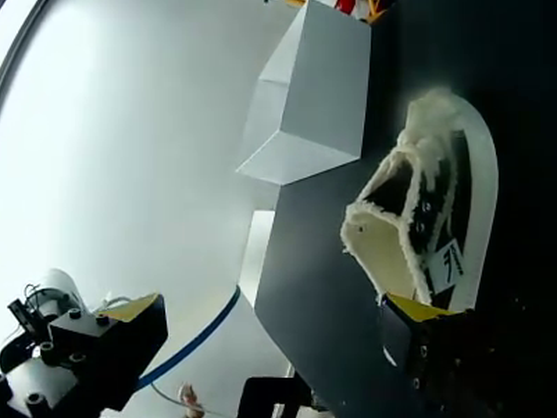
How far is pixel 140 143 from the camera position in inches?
58.88

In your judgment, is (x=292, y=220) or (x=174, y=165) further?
(x=174, y=165)

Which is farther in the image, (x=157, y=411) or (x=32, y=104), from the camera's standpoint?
(x=157, y=411)

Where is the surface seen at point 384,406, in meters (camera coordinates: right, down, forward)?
(0.119, 0.223, 0.259)

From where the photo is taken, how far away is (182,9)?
152.4cm

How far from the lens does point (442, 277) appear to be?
19.3cm

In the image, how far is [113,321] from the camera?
0.076 metres

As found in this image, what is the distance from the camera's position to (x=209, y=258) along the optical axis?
1626 mm

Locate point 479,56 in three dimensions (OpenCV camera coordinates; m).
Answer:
(0.223, -0.165, 0.233)

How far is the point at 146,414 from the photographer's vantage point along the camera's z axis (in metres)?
1.460

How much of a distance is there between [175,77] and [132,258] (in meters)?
1.088

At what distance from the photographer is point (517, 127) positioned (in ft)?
0.618

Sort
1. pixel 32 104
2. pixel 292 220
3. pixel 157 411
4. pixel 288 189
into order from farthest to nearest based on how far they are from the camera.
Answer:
pixel 157 411 > pixel 32 104 > pixel 288 189 > pixel 292 220

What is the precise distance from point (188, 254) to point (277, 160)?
1.199 meters

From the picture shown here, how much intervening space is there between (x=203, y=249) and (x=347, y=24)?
140.3cm

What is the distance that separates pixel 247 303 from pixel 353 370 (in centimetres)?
143.7

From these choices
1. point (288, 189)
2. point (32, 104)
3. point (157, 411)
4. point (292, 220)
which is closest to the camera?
point (292, 220)

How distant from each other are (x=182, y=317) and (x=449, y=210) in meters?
1.667

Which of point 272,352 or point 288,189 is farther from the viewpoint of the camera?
point 272,352

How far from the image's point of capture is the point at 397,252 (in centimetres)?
25.3

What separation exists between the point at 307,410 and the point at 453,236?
6.259 feet

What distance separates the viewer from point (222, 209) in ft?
5.396

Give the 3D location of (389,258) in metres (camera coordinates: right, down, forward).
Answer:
(0.101, 0.046, 0.252)
